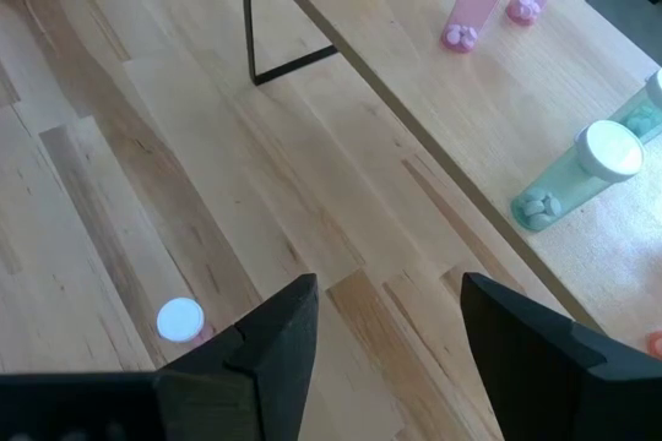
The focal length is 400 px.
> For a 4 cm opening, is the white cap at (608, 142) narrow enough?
Yep
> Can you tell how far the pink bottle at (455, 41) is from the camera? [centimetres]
25.3 cm
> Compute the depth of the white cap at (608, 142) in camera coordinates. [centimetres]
15.6 cm
